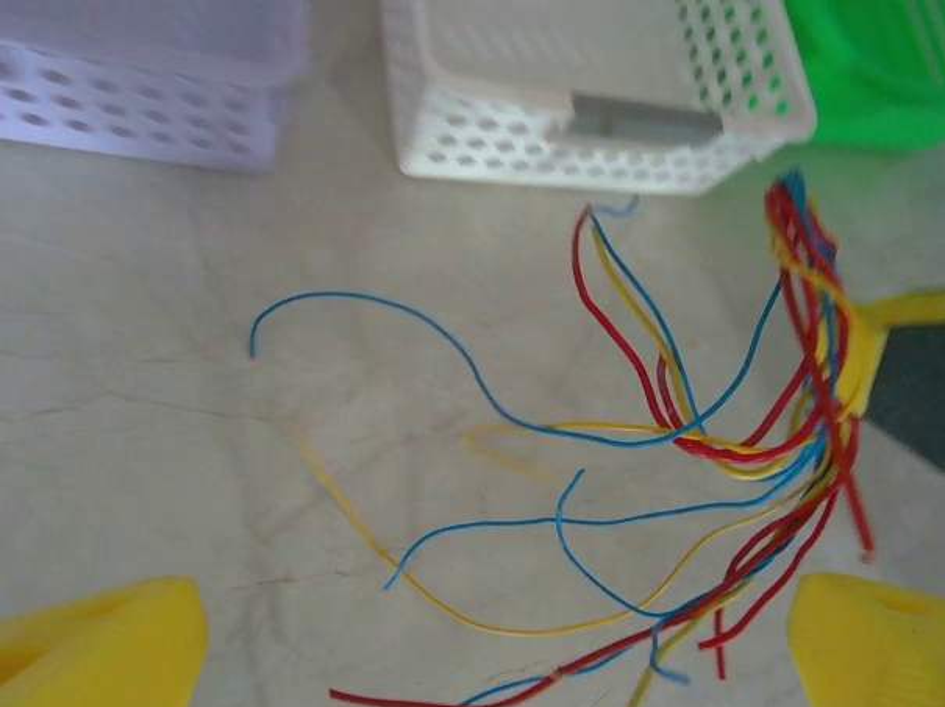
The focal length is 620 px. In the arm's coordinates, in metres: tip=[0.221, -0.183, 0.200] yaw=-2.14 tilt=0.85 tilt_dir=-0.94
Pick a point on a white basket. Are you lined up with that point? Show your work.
White basket: at (181, 81)
Going straight down, the gripper lands at: (329, 592)
Gap right in the picture ≈ -0.074 m
Gap up in the picture ≈ 0.173 m
Picture right, in the arm's axes = (cos(yaw), sin(yaw)) = (cos(-2.14), sin(-2.14)) = (-0.539, -0.842)
Picture up, in the arm's axes = (-sin(yaw), cos(yaw)) = (0.842, -0.539)
Move = gap right · picture right + gap up · picture up = -0.074 · (-0.539, -0.842) + 0.173 · (0.842, -0.539) = (0.186, -0.031) m
Target = tip + move = (0.221, -0.183) + (0.186, -0.031) = (0.407, -0.214) m
Length of the move = √(0.186² + (-0.031)²) = 0.189 m
Lined up (within 0.02 m)? 0.189 ≥ 0.02, so no
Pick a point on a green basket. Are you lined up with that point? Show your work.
Green basket: at (917, 100)
Going straight down, the gripper lands at: (329, 592)
Gap right in the picture ≈ 0.282 m
Gap up in the picture ≈ 0.250 m
Picture right, in the arm's axes = (cos(yaw), sin(yaw)) = (cos(-2.14), sin(-2.14)) = (-0.539, -0.842)
Picture up, in the arm's axes = (-sin(yaw), cos(yaw)) = (0.842, -0.539)
Move = gap right · picture right + gap up · picture up = 0.282 · (-0.539, -0.842) + 0.250 · (0.842, -0.539) = (0.059, -0.372) m
Target = tip + move = (0.221, -0.183) + (0.059, -0.372) = (0.280, -0.555) m
Length of the move = √(0.059² + (-0.372)²) = 0.377 m
Lined up (within 0.02 m)? 0.377 ≥ 0.02, so no
